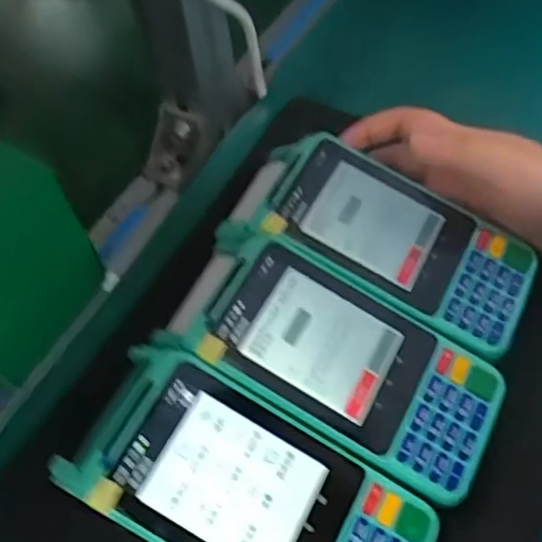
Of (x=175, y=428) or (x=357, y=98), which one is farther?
(x=357, y=98)

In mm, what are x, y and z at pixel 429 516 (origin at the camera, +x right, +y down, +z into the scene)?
(71, 111, 276)

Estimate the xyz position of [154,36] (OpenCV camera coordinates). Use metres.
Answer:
(-0.072, -0.145, 0.376)

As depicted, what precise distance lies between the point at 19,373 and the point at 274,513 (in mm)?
197

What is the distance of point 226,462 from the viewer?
0.879 feet

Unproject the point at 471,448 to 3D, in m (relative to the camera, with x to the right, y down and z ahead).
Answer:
(0.093, 0.083, 0.284)

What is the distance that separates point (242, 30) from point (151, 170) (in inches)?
4.54

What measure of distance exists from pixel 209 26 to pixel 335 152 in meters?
0.112

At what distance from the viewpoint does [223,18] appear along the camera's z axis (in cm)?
37.5

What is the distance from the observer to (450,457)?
281 mm

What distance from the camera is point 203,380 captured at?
27.8 cm

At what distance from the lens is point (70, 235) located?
1.144ft

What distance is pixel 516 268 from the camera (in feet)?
1.076

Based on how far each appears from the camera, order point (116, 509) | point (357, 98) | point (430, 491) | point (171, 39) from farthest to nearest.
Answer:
point (357, 98), point (171, 39), point (430, 491), point (116, 509)

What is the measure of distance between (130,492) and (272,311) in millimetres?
103

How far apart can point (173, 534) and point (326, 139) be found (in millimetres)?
218

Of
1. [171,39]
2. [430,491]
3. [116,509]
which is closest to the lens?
[116,509]

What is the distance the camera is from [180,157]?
43.1 centimetres

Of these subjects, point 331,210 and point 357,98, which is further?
point 357,98

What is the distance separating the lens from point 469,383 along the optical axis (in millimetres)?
298

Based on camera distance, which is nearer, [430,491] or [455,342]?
[430,491]

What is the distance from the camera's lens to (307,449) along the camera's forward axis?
27.5 centimetres
